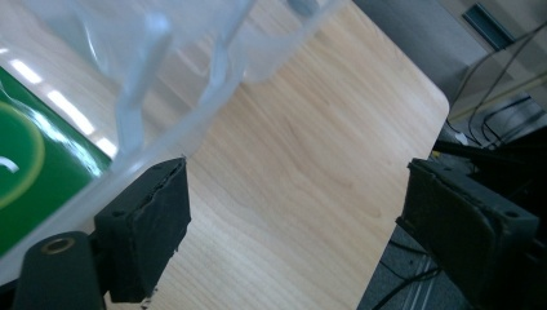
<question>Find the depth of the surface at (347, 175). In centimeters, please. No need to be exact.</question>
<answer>29 centimetres</answer>
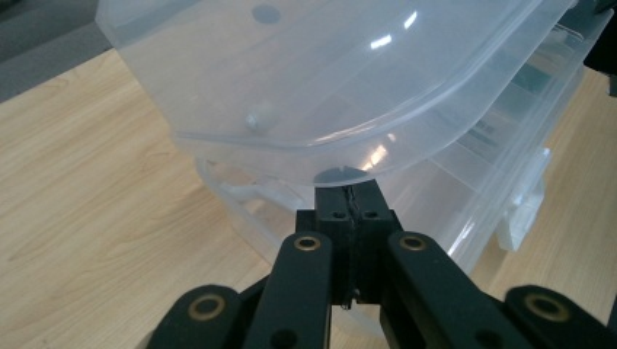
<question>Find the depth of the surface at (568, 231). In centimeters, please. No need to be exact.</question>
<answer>31 centimetres</answer>
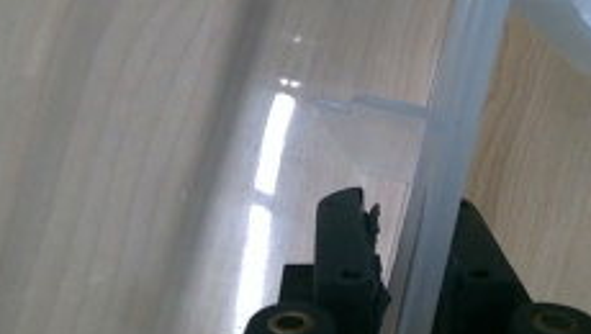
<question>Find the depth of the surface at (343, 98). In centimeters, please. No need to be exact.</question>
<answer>18 centimetres</answer>
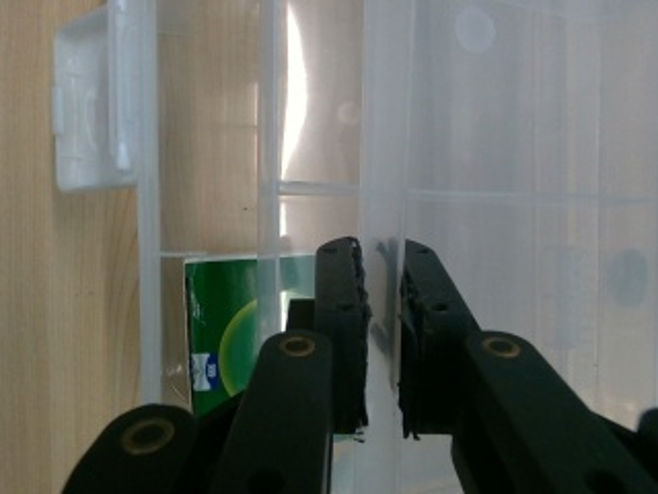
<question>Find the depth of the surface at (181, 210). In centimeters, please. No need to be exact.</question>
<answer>25 centimetres</answer>
